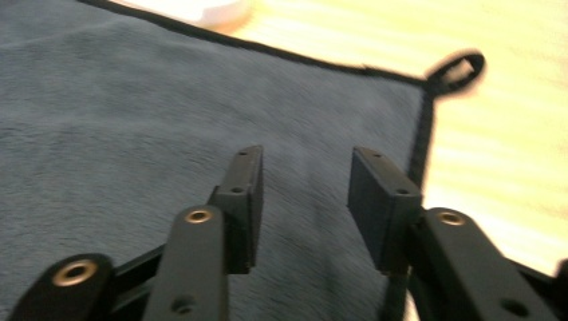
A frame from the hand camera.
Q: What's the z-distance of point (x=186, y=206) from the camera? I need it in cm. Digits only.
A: 14.6
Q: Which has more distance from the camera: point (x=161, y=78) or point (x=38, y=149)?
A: point (x=161, y=78)
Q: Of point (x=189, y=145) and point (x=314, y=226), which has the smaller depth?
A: point (x=314, y=226)
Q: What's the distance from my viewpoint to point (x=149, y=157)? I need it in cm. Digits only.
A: 16.2
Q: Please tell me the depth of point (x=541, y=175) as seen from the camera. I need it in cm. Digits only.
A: 15.8
